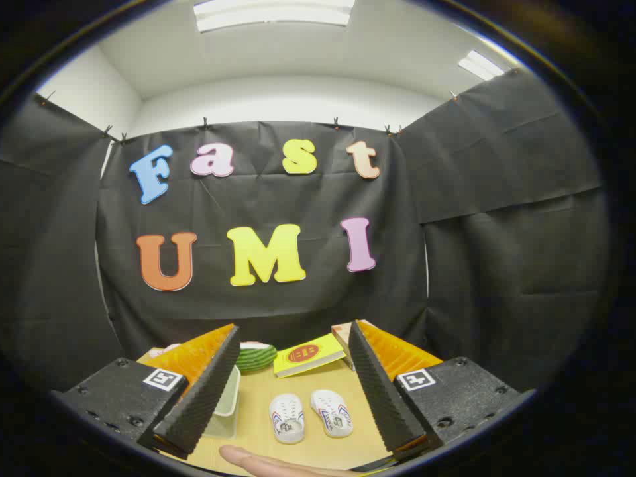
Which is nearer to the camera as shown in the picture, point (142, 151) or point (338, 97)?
point (142, 151)

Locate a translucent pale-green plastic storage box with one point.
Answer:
[226, 404]

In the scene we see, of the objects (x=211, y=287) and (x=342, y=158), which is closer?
(x=211, y=287)

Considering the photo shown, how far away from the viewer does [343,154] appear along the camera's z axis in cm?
118.0

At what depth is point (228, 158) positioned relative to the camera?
40.67 inches

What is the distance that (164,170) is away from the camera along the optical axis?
0.934 metres

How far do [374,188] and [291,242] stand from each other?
1.924 feet

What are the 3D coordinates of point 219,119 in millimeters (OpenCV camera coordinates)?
(-622, -915, 1087)

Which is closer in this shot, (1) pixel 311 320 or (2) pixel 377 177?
(1) pixel 311 320

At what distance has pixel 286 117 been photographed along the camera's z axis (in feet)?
3.834

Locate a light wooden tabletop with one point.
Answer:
[322, 450]

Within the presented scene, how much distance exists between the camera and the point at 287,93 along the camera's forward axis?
1221 millimetres

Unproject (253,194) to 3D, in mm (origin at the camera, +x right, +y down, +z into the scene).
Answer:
(-325, -260, 1033)

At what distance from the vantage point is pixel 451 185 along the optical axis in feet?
2.982

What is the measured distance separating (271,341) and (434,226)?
1.095m

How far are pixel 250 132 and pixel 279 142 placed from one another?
205 millimetres

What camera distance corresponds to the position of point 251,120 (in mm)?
1122

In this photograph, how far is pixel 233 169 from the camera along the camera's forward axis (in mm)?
1030

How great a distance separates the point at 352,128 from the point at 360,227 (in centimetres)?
77.3
